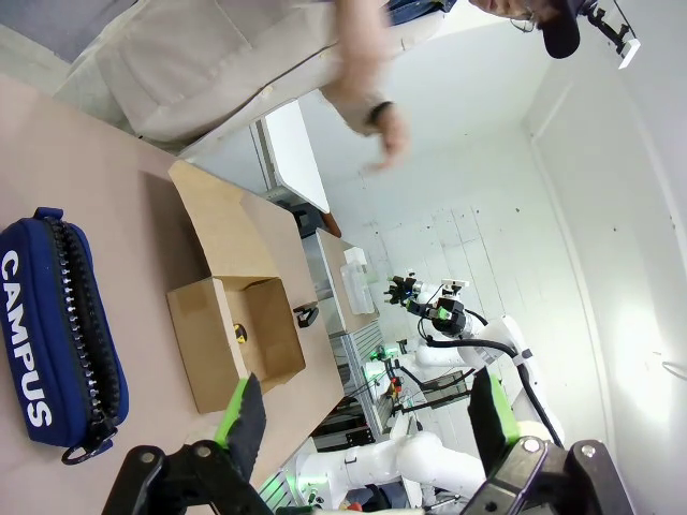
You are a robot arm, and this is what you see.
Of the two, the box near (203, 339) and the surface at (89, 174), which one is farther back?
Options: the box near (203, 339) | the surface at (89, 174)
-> the box near (203, 339)
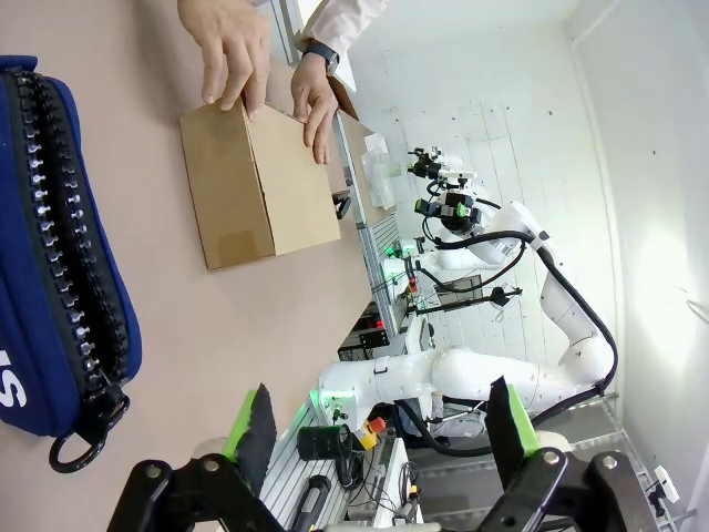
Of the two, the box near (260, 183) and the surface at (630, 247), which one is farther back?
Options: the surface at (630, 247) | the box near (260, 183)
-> the surface at (630, 247)
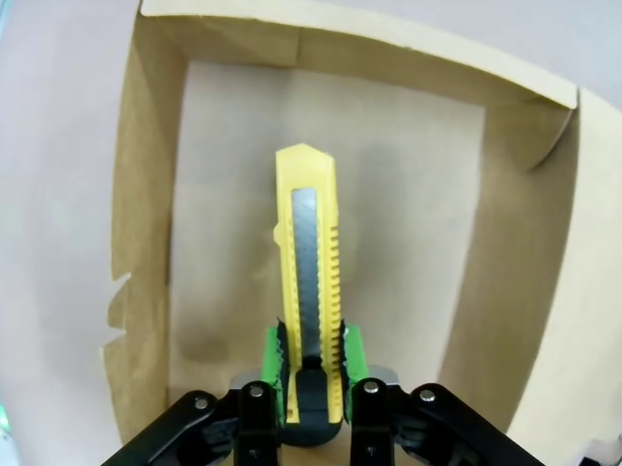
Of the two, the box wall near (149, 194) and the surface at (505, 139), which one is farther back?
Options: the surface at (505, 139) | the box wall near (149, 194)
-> the surface at (505, 139)
